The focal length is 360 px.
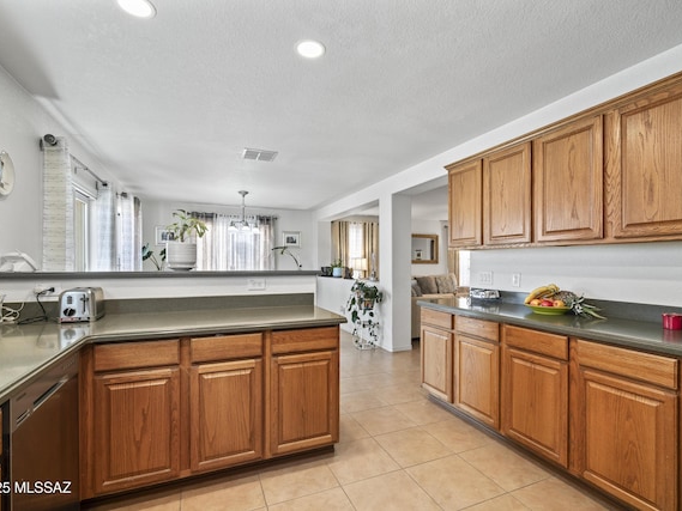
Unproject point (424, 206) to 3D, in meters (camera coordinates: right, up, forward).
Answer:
(1.67, 0.98, 7.14)

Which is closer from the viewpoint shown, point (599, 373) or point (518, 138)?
point (599, 373)

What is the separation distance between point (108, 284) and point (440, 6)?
242 centimetres

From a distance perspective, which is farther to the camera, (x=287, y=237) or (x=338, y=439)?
(x=287, y=237)

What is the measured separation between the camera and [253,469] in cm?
217

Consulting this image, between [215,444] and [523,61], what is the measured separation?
9.21 ft

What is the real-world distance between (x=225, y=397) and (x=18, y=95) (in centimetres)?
251

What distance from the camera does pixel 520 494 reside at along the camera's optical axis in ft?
6.29

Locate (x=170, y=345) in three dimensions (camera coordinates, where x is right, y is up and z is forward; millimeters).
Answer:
(-876, -464, 1892)

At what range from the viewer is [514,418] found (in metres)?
2.29

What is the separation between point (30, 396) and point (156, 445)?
0.81 meters

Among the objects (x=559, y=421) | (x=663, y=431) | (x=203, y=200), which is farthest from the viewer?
(x=203, y=200)

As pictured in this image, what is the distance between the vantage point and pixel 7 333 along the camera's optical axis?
71.2 inches

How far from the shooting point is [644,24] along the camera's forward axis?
69.5 inches

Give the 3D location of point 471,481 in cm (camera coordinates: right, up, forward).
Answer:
(75, -129, 204)

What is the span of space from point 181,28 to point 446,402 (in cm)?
310

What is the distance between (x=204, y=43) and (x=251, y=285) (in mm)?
1505

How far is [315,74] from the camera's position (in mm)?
2314

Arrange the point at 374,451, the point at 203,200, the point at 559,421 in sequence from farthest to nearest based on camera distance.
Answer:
the point at 203,200
the point at 374,451
the point at 559,421

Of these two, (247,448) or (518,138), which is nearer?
(247,448)

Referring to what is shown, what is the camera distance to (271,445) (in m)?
2.10

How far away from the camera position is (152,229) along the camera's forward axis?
709 centimetres

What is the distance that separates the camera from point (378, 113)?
287 cm
